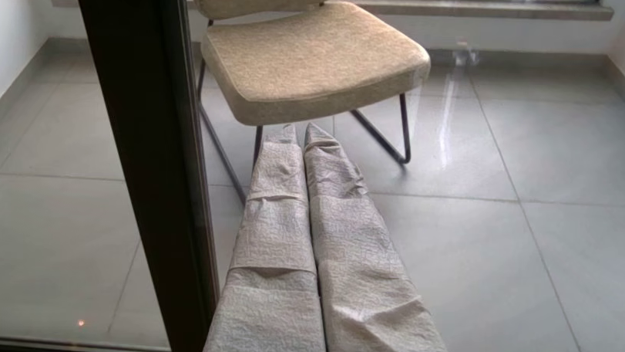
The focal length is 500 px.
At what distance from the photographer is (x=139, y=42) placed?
0.513 metres

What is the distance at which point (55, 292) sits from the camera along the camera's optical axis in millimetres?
1321

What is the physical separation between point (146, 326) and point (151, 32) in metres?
0.971

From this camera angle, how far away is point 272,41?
1576mm

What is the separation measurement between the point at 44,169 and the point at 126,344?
2.497 feet

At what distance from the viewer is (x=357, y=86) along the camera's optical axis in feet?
4.624

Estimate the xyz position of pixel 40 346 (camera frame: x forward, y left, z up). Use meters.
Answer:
(1.099, 0.625, -0.396)

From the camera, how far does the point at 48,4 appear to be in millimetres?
2031

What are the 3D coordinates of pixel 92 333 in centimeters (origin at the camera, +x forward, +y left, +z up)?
(124.2, 56.5, -40.6)

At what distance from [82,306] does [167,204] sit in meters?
0.810

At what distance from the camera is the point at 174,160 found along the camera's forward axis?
623 mm

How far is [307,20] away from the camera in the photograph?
5.580ft

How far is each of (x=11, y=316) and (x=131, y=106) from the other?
1.015 meters

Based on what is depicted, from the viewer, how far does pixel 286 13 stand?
1.755m

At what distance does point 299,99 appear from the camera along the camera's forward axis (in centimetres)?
135.0

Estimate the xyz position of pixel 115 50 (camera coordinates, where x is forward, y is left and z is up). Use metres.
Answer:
(0.521, 0.210, 0.133)
